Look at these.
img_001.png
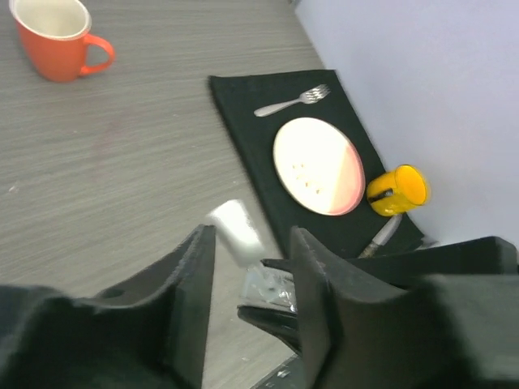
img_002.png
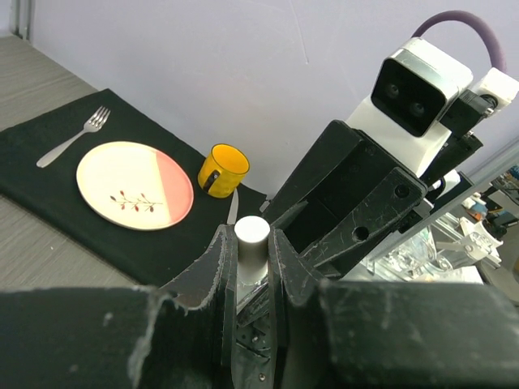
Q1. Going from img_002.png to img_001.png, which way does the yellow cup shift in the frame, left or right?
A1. Right

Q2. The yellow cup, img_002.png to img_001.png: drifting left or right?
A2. Right

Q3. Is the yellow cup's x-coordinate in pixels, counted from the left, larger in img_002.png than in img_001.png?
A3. No

